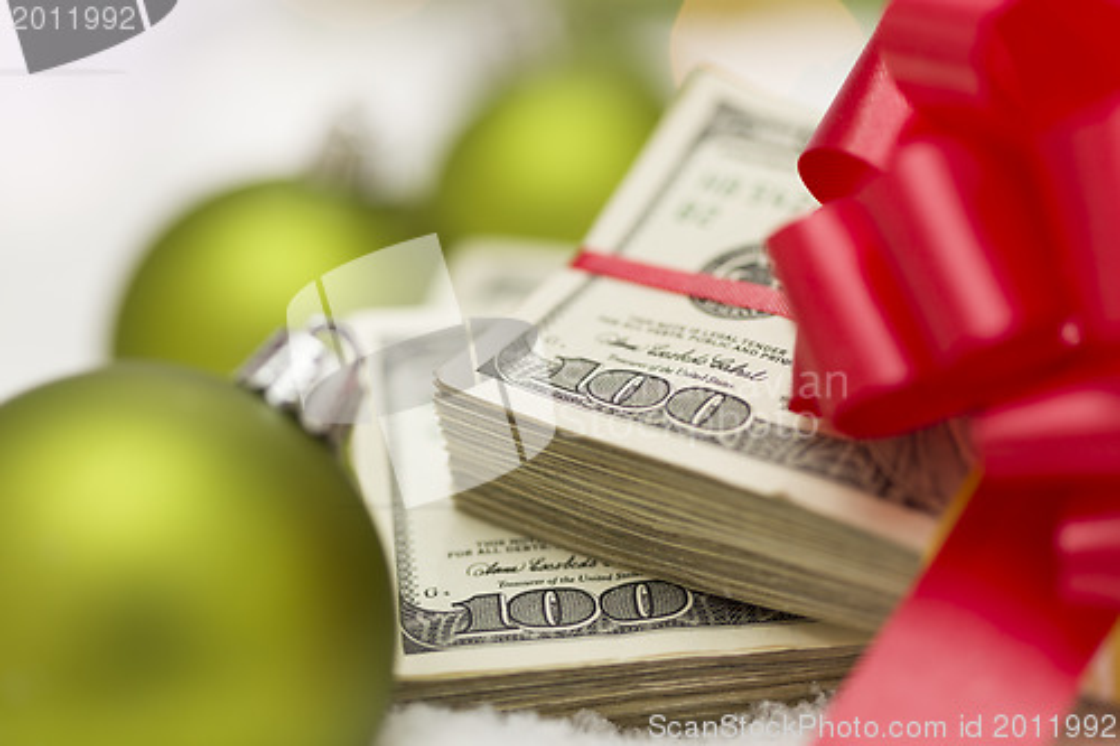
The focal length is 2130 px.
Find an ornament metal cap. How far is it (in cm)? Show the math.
Pixel: (310, 377)
Edges: (263, 346), (359, 413)
Apparent span = sqrt((359 - 263)^2 + (413 - 346)^2) = 117 px
True span: about 1.4 cm
Distance from the camera = focal length * true span / apparent span = 2130 * 1.4 / 117 = 25.5 cm
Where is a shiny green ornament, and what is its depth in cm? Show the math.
Pixel: (247, 269)
Edges: (115, 332), (388, 209)
Apparent span = sqrt((388 - 115)^2 + (332 - 209)^2) = 299 px
True span: about 4.5 cm
Distance from the camera = focal length * true span / apparent span = 2130 * 4.5 / 299 = 32.1 cm
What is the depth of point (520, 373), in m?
0.26
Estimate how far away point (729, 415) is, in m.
0.25
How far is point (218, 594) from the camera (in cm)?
23.4
